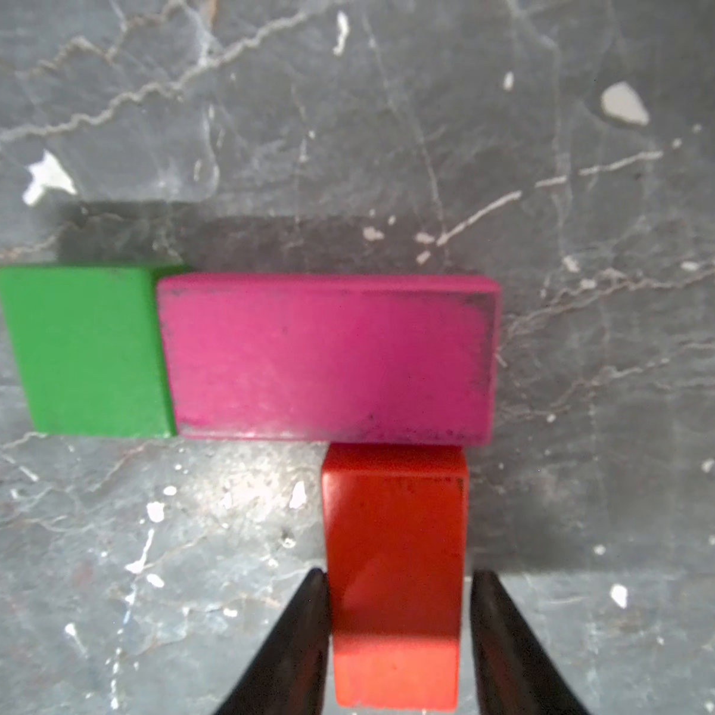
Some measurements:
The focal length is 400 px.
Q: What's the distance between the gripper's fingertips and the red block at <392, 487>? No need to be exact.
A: 35 mm
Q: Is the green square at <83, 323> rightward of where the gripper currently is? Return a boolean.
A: False
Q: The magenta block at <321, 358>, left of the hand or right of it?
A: Left
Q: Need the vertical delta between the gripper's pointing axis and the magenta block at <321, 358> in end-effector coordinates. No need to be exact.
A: Up 55 mm
